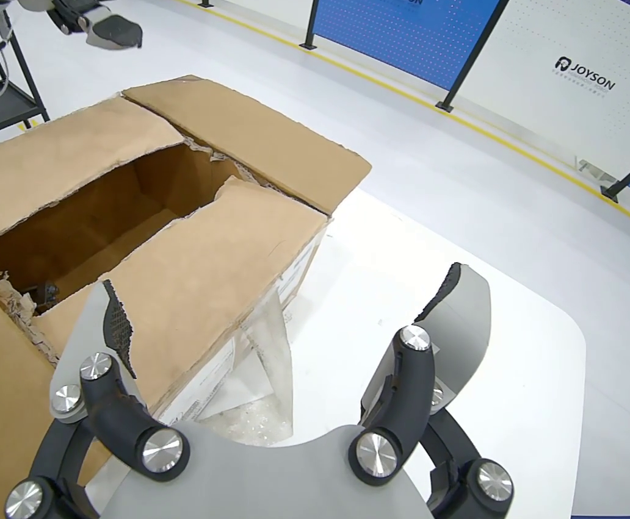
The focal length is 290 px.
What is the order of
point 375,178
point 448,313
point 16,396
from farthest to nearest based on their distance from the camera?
point 375,178 > point 16,396 > point 448,313

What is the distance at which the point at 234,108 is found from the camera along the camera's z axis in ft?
1.176

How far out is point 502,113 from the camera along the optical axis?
2.465m

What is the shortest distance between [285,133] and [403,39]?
2.756 metres

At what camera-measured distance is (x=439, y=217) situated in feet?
5.620

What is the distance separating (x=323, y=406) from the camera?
34.2 cm

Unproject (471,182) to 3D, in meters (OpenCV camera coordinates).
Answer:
(0.978, -0.485, 2.007)

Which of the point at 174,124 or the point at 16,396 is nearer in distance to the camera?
the point at 16,396

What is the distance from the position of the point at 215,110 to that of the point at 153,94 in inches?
3.05

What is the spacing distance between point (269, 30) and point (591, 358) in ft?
11.524

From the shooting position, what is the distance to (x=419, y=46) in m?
2.431

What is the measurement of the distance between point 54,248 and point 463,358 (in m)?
0.475

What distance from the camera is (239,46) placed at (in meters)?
2.521

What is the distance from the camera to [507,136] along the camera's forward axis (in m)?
2.548

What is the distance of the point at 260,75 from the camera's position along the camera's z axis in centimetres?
227.1

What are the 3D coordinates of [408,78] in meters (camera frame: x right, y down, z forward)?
(0.774, -1.540, 2.618)

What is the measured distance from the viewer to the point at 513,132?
2.507 m

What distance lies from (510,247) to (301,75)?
6.502 ft

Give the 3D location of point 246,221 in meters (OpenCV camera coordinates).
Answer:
(-0.065, -0.031, 0.261)

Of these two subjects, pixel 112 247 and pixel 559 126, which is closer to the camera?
pixel 112 247

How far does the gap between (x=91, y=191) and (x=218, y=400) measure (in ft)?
1.048

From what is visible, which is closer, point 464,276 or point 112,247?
point 464,276

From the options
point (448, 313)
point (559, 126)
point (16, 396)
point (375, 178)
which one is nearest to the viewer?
point (448, 313)
